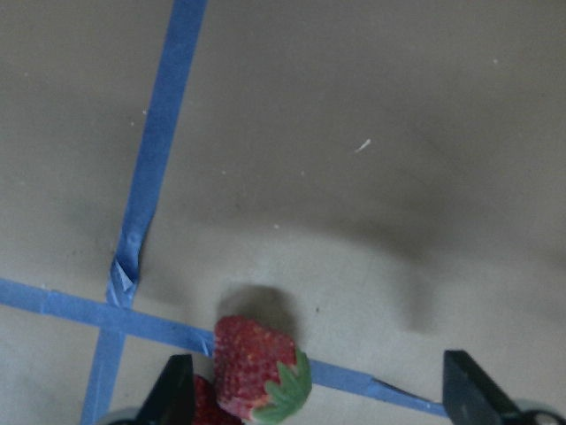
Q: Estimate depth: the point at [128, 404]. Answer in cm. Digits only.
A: 16.2
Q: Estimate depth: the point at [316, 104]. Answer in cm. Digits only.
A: 13.7
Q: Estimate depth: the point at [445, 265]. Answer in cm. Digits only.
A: 15.2
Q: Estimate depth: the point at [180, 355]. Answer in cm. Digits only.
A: 14.3
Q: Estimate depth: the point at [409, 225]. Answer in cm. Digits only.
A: 14.8
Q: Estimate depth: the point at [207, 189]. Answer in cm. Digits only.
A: 14.3
